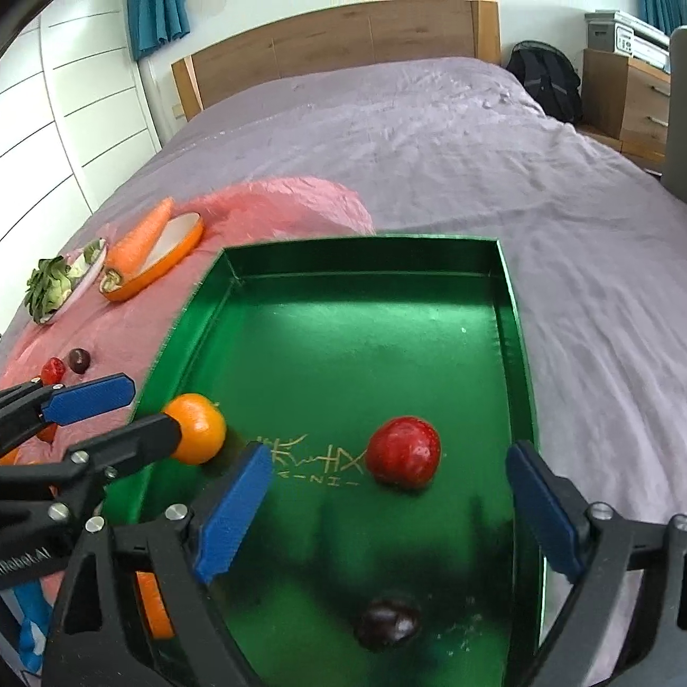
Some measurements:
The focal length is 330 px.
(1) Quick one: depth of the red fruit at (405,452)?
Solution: 13 cm
